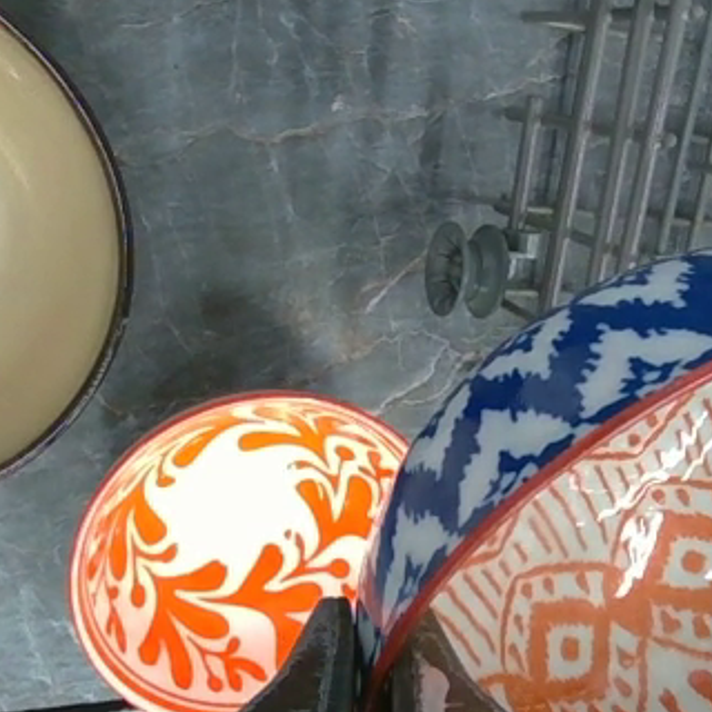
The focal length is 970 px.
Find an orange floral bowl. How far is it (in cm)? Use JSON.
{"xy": [230, 515], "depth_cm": 31.7}
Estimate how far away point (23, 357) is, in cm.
25.6
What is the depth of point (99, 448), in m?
0.317
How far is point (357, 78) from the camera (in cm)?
29.7
